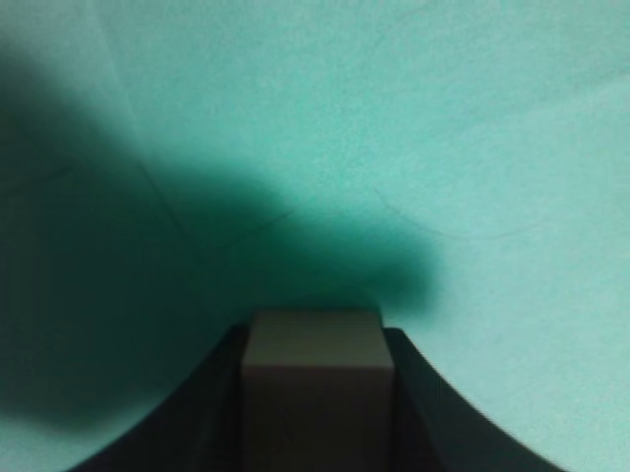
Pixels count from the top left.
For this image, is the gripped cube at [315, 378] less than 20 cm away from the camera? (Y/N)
Y

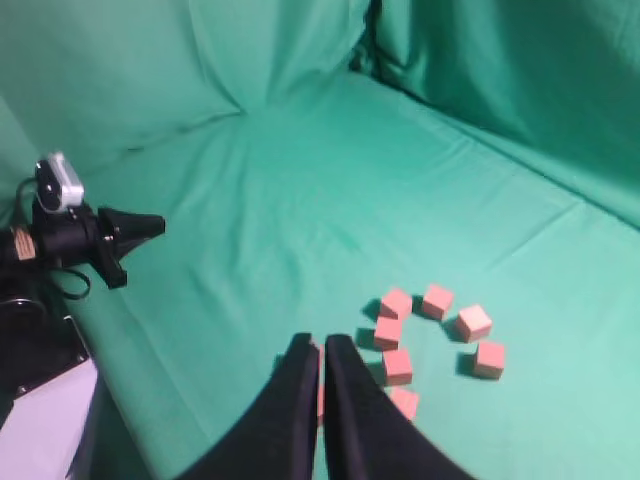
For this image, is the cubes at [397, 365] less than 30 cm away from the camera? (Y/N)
N

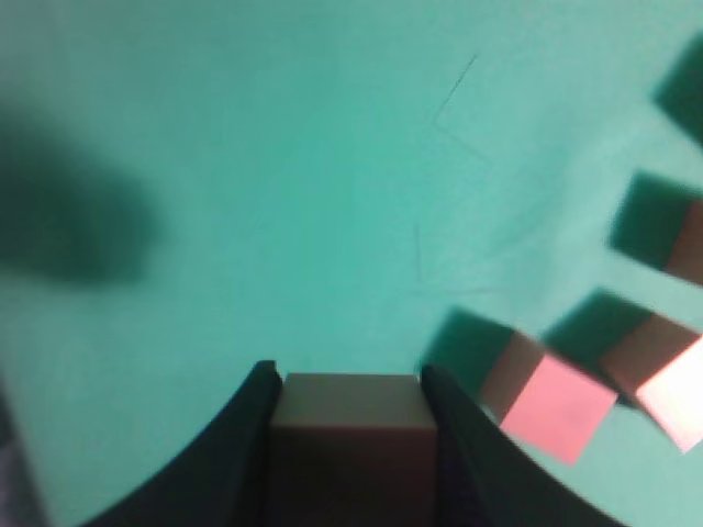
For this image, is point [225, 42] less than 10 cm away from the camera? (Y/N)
N

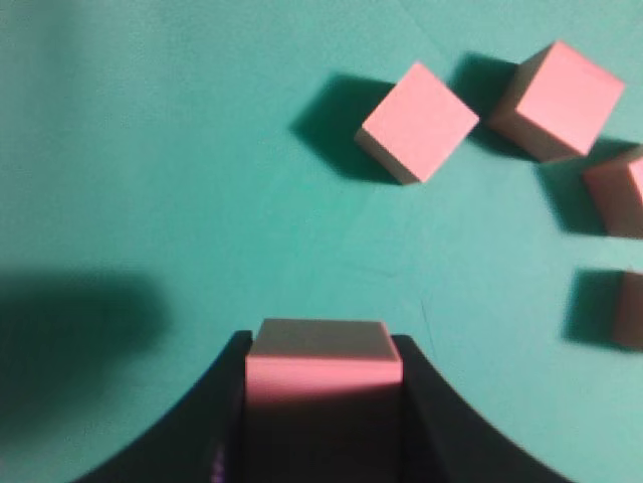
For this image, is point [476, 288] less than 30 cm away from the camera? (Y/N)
Y

